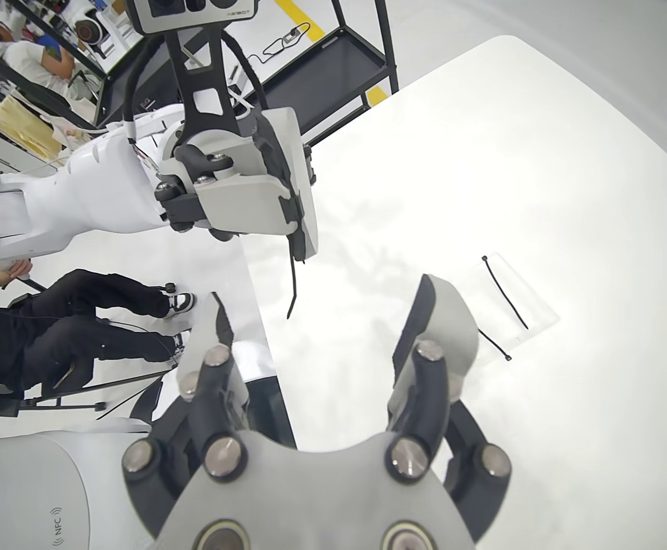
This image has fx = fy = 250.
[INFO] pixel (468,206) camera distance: 0.340 m
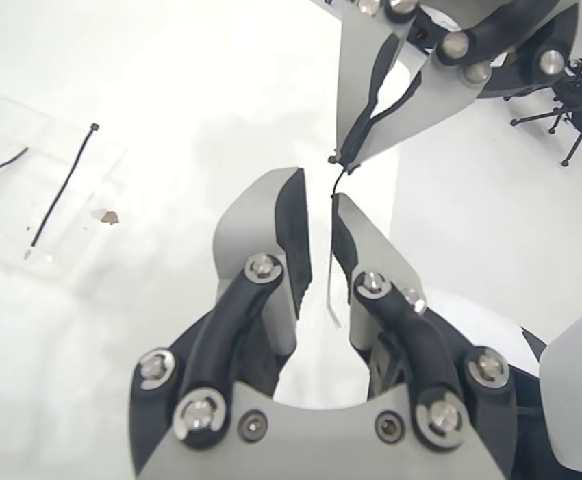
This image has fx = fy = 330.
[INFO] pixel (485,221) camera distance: 1.634 m
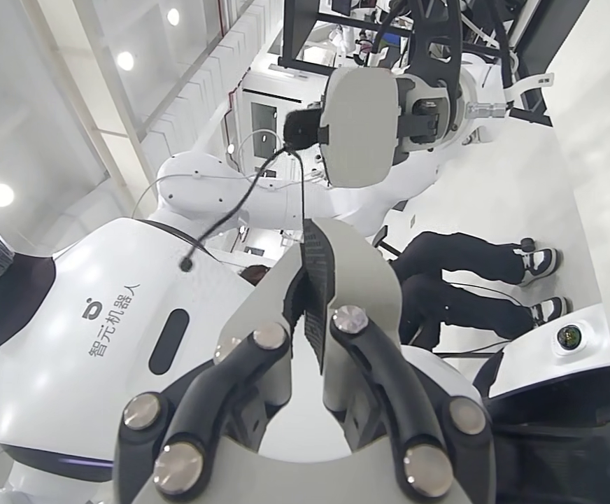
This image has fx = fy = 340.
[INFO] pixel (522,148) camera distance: 1.406 m
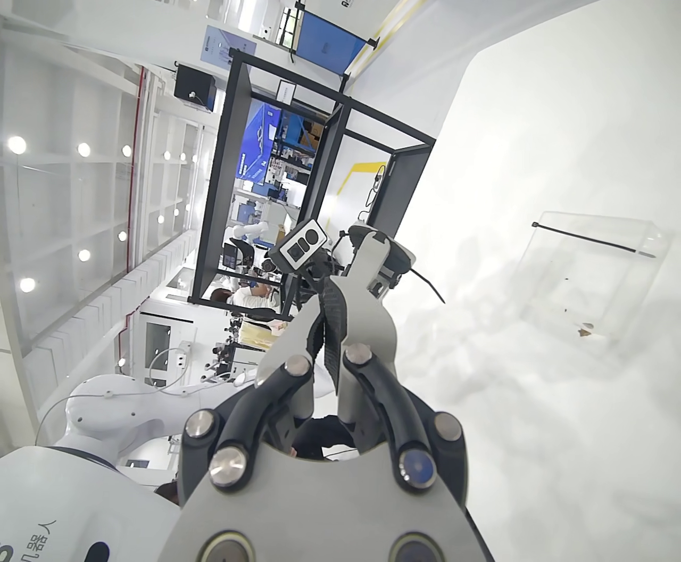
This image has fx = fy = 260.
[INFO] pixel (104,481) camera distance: 0.270 m
